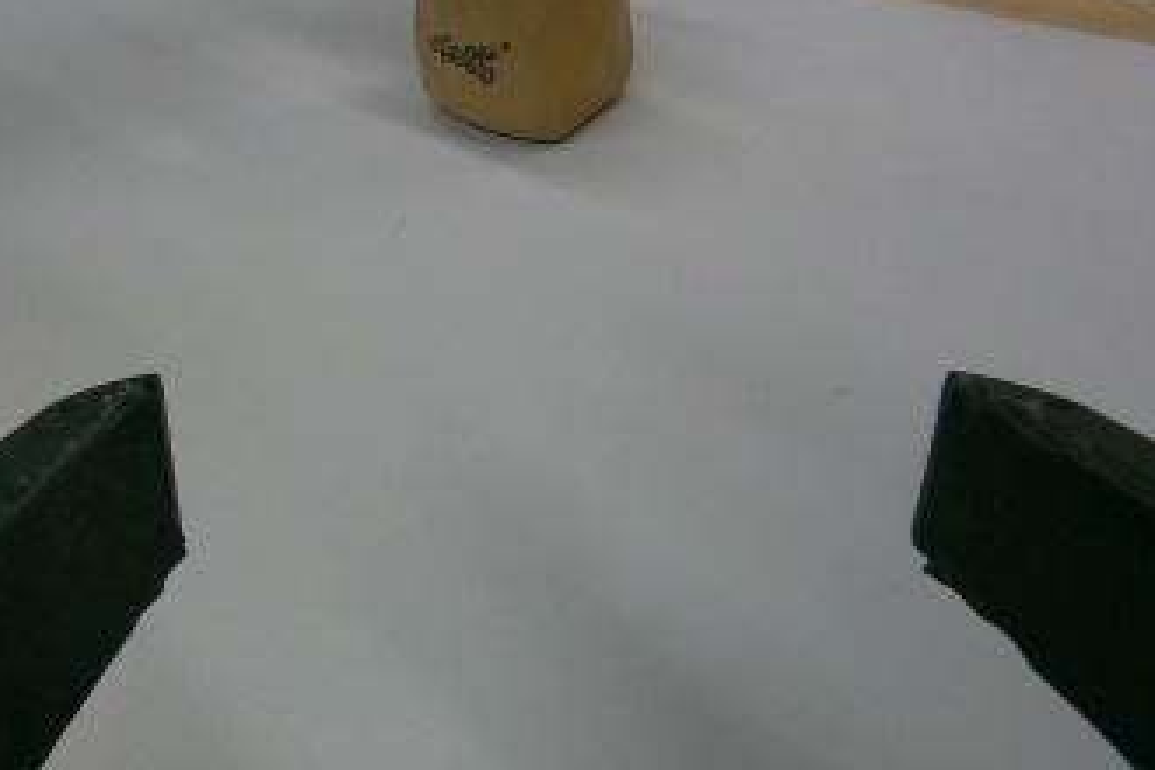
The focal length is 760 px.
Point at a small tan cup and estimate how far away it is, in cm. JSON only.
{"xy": [523, 43], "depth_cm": 25.9}
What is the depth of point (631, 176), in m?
0.265
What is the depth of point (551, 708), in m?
0.147
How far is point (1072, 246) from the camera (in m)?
0.215
